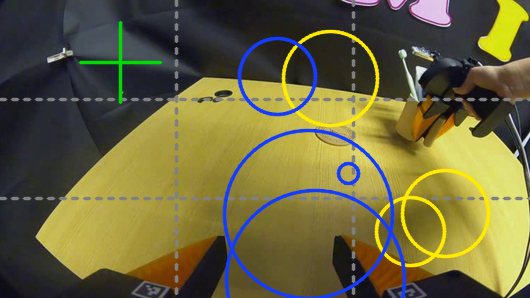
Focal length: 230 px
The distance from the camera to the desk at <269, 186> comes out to 34.0 centimetres.
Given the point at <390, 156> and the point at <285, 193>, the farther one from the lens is the point at <390, 156>.
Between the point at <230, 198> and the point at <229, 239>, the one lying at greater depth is the point at <230, 198>.
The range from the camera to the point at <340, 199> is 31.6 centimetres.
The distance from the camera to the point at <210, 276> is 11.3 centimetres.
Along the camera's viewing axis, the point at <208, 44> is 60.0 centimetres out.
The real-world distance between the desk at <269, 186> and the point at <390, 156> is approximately 26.3 centimetres.
